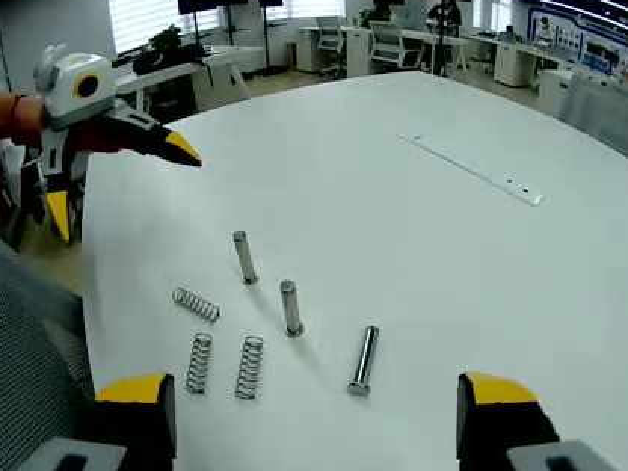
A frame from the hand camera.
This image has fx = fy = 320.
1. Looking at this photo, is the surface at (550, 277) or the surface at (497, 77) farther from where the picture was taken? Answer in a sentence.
Ranking the surface at (550, 277) and the surface at (497, 77) by depth, the farther comes out as the surface at (497, 77).
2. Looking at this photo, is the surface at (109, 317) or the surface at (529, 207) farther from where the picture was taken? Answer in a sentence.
Ranking the surface at (109, 317) and the surface at (529, 207) by depth, the farther comes out as the surface at (529, 207).
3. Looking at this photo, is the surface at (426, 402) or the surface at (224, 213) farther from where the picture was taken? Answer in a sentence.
Ranking the surface at (426, 402) and the surface at (224, 213) by depth, the farther comes out as the surface at (224, 213).
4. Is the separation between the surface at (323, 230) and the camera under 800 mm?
Yes.
